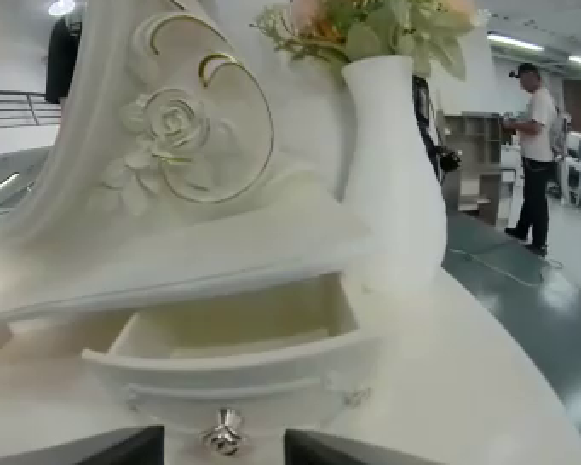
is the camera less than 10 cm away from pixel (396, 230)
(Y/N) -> N.
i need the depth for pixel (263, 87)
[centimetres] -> Around 23.0 cm.
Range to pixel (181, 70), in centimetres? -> Around 20.9 cm.
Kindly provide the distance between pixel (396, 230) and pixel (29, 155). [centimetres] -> Around 711.7 cm.
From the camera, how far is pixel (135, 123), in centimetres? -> Around 21.7 cm.
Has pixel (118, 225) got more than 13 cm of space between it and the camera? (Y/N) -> Y.
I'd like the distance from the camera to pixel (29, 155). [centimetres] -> Around 406.2 cm.
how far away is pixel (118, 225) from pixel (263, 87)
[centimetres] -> Around 20.3 cm.
